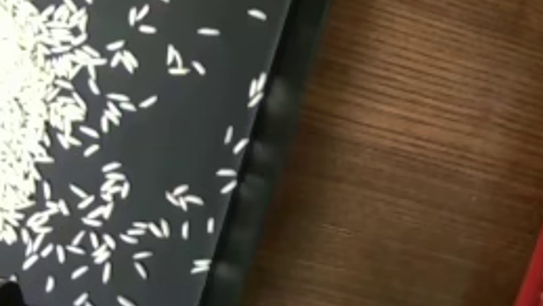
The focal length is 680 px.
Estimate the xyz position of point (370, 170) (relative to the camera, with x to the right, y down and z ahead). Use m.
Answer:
(0.036, 0.006, 0.244)

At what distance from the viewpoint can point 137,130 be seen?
238 millimetres

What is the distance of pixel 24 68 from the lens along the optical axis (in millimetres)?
232

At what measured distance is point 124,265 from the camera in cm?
24.9

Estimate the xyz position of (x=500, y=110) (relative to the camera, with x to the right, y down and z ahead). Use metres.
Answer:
(0.083, -0.015, 0.238)

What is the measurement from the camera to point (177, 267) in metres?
0.249

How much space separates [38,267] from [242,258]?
0.227 feet

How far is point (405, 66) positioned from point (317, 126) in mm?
38

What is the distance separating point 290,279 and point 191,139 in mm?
62

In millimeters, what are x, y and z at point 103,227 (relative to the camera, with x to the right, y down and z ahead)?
(-56, 24, 246)

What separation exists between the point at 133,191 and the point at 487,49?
133 millimetres

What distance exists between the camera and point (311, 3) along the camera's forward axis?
22.4cm

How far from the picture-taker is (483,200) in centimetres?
24.6

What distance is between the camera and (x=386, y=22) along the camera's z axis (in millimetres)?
231

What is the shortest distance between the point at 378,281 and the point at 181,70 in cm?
10.4

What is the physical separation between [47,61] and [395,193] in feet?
0.415

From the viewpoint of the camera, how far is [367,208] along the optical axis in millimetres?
247

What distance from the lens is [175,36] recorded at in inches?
9.07
